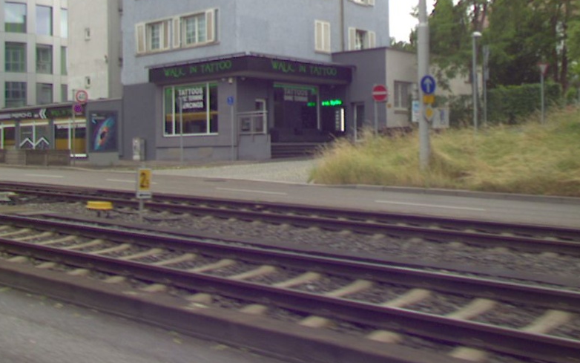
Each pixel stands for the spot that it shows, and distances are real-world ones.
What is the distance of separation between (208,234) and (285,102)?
34342 millimetres

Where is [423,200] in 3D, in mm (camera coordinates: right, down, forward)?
(3464, 468, 19235)

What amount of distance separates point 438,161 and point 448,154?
74 centimetres

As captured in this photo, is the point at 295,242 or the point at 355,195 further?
the point at 355,195

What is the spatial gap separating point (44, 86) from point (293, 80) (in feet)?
129

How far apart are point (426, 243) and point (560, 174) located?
969cm

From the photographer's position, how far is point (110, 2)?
153 feet

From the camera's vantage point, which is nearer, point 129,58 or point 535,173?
point 535,173

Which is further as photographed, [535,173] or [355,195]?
[355,195]

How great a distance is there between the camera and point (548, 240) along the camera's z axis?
9.42 meters

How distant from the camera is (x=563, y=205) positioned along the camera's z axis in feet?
59.4

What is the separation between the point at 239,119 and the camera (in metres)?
34.3

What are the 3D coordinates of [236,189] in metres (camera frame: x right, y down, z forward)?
(-1.65, 0.22, 23.06)

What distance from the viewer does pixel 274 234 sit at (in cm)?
1116

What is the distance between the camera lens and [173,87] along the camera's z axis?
3739 centimetres

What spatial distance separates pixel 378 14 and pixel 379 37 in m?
1.31

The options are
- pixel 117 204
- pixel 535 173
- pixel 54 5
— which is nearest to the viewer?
pixel 117 204

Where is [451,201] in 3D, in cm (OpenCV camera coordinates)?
(414, 48, 1904)

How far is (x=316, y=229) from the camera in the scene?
12.1 metres

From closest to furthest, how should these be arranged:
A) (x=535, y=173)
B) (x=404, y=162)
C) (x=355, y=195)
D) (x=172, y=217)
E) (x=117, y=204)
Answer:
(x=172, y=217)
(x=117, y=204)
(x=535, y=173)
(x=355, y=195)
(x=404, y=162)

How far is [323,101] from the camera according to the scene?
39.2 meters

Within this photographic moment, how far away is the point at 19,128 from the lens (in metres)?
47.8

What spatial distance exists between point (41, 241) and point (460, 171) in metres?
14.4
